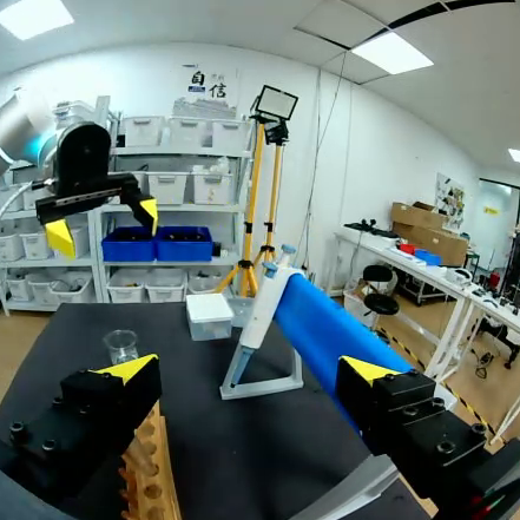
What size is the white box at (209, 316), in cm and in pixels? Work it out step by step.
Physical span: about 10.5 cm
Edges: (189, 318), (233, 315)
Span in pixels = sqrt((233 - 189)^2 + (318 - 315)^2) = 44 px
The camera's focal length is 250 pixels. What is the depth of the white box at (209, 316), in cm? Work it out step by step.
Distance from the camera = focal length * physical span / span in pixels = 250 * 10.5 / 44 = 59.7 cm
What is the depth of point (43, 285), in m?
1.538
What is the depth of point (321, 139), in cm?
233.4
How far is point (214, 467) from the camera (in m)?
0.281
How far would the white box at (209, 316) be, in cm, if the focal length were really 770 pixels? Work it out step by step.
Distance from the camera = focal length * physical span / span in pixels = 770 * 10.5 / 44 = 183.8 cm
